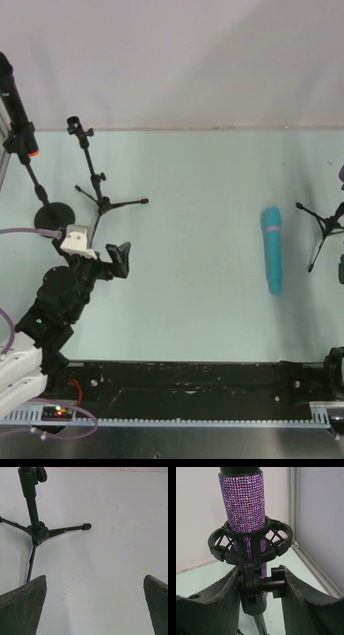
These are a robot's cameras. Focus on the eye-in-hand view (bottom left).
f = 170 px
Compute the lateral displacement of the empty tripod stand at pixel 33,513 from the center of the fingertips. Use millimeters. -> left 103 millimeters
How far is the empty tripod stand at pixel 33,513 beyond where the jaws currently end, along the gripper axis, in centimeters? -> approximately 15.4 centimeters
